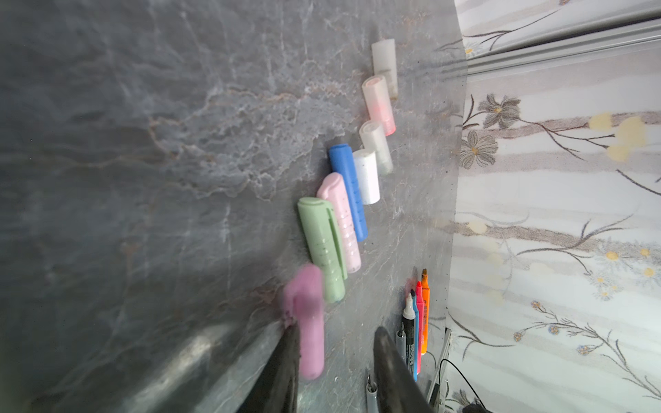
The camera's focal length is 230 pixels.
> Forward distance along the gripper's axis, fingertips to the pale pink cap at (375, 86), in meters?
0.099 meters.
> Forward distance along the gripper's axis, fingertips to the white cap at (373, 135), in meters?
0.088 meters.
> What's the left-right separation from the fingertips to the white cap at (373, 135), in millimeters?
24 millimeters right.
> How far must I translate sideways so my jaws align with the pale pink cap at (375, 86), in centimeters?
2.5 centimeters right.
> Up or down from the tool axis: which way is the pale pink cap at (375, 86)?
Up.
